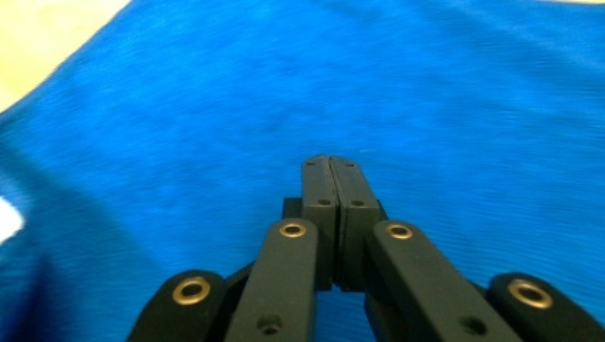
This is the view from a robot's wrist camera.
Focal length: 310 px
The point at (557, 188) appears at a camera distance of 0.14 m.
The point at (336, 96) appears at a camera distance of 0.16 m.
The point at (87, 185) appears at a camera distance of 0.14 m.
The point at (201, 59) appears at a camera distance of 0.16 m.
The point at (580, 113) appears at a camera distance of 0.15 m.
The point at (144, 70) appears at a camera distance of 0.16 m.
